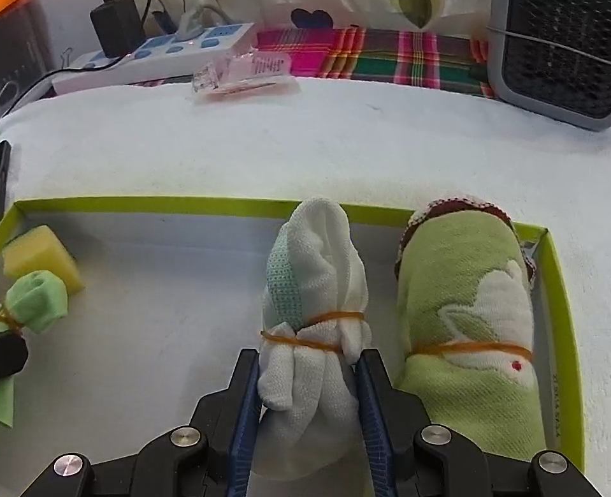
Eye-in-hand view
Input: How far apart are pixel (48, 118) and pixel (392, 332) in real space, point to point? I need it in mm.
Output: About 374 millimeters
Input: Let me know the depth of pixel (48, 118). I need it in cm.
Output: About 31.6 centimeters
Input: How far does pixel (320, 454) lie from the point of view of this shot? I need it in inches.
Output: About 3.9 inches
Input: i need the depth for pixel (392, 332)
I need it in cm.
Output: About 14.7 centimeters
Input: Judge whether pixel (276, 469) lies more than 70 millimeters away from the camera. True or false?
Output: True
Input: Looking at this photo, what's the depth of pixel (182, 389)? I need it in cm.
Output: About 14.2 centimeters
